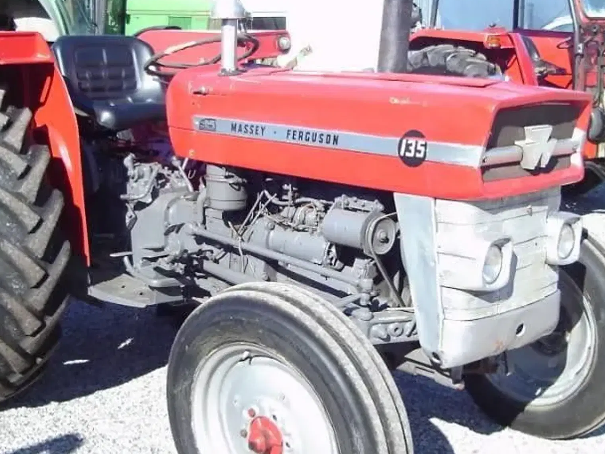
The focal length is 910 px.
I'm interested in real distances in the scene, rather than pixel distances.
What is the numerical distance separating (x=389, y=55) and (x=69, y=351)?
1.89 metres

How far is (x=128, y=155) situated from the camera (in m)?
3.34

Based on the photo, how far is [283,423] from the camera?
2318 mm

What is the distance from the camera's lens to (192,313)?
2.39 meters

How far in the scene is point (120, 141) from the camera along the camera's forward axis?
3506 mm

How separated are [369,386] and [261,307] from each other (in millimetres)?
337

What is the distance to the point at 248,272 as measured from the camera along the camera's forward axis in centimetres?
286

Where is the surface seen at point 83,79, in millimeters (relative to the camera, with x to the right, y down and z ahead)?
(-834, -562, 3434)

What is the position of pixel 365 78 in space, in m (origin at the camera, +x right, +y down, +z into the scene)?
(0.19, -0.44, 2.68)

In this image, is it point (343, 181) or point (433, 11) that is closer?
point (343, 181)

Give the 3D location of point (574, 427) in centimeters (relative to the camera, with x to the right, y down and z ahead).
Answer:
(89, 65, 298)

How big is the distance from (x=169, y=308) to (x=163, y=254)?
2.51 ft

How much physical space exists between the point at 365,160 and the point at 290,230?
16.3 inches

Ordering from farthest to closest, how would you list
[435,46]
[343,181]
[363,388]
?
[435,46] → [343,181] → [363,388]

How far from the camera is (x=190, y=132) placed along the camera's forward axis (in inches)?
115

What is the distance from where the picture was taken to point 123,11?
9968 millimetres

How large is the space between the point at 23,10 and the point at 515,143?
8.80 meters

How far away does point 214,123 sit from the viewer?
111 inches

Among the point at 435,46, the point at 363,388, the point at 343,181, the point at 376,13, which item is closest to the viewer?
the point at 363,388

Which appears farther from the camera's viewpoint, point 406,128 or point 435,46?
point 435,46

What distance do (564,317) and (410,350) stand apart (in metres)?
0.65

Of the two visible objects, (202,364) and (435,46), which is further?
(435,46)

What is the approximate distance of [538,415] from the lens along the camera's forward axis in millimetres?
3054
